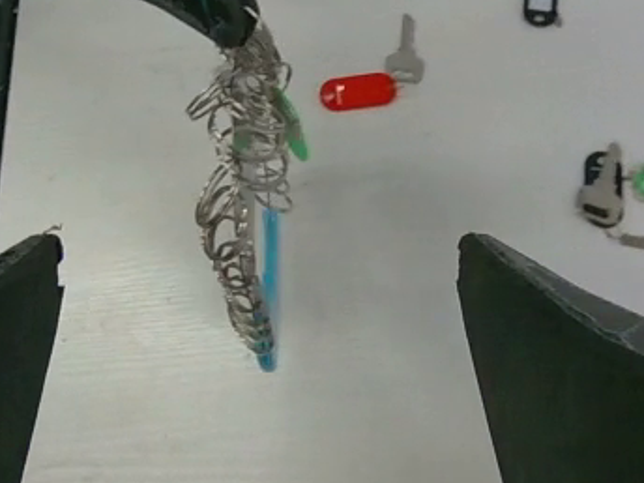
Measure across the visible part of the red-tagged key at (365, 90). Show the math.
True span ≈ 4.8 cm
Edges: (320, 97), (396, 86)
Span in the image = √((396 - 320)² + (97 - 86)²) = 77 px
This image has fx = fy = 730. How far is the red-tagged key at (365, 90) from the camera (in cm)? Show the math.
Depth = focal length · true span / span in the image = 730 · 4.8 / 77 = 45.5 cm
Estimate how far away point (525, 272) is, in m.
0.12
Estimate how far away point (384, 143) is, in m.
0.45
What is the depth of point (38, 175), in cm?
45.6
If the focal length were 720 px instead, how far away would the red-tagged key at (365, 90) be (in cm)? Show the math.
Depth = focal length · true span / span in the image = 720 · 4.8 / 77 = 44.9 cm
